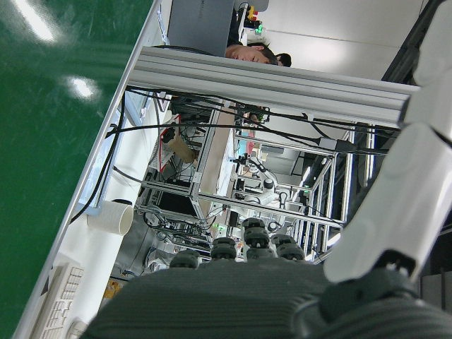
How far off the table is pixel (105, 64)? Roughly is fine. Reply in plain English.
Measured up from the table, pixel (105, 64) is at 0 cm.
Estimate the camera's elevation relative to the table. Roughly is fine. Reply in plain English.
The lens's height over the table is 15 cm.
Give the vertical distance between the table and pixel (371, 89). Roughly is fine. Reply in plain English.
Measured up from the table, pixel (371, 89) is at 30 cm.
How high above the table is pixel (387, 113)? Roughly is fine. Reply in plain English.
Relative to the table, the height of pixel (387, 113) is 33 cm.
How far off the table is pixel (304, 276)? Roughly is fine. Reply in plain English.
Pixel (304, 276) is 17 cm above the table.
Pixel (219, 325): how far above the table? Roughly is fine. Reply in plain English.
Relative to the table, the height of pixel (219, 325) is 15 cm.
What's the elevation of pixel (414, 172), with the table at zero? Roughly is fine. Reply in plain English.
Pixel (414, 172) is 19 cm above the table.
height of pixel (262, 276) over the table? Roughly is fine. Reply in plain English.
Relative to the table, the height of pixel (262, 276) is 16 cm.
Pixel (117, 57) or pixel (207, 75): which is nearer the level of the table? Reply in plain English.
Of pixel (117, 57) and pixel (207, 75), pixel (117, 57) is lower.
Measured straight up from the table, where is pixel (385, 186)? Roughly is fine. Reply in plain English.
Pixel (385, 186) is 18 cm above the table.
